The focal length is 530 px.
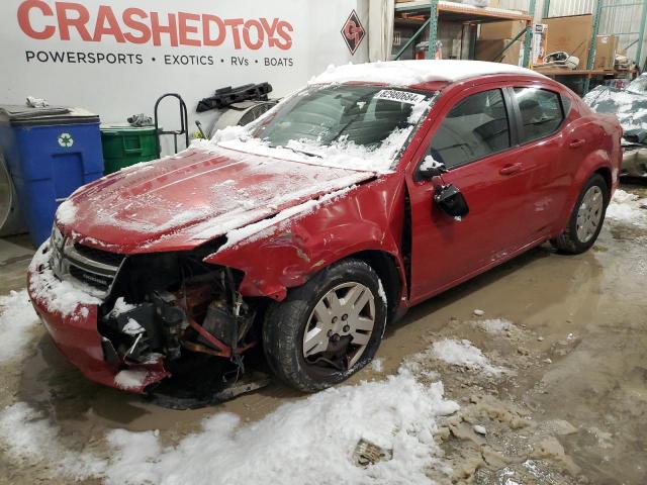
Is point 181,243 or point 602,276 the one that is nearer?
point 181,243

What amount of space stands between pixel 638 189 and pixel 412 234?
5617 mm

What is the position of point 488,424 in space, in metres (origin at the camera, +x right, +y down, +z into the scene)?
(0.78, 0.86, 2.48)

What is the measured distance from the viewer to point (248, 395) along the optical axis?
2699mm

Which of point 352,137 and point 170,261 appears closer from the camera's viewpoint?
point 170,261

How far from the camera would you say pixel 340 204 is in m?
2.56

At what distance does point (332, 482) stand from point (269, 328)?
2.35 feet

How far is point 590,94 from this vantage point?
840 centimetres

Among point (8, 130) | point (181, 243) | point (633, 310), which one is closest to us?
point (181, 243)

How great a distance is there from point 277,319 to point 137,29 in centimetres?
463

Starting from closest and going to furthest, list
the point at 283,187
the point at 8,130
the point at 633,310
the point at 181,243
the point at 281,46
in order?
1. the point at 181,243
2. the point at 283,187
3. the point at 633,310
4. the point at 8,130
5. the point at 281,46

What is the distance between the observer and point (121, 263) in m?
2.23

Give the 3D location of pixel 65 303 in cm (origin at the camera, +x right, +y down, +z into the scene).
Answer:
(-113, 27, 232)

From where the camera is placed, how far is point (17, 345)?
318 centimetres

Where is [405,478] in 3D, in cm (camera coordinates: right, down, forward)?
(33, 95, 213)

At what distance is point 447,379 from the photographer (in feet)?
9.22

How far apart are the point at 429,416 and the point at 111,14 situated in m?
5.20

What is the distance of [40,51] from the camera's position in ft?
17.0

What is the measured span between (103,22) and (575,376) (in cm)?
543

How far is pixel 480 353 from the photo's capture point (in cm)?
307

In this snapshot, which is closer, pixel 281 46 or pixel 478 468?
pixel 478 468

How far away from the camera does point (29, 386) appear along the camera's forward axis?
279cm

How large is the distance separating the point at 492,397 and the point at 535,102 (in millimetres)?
2177
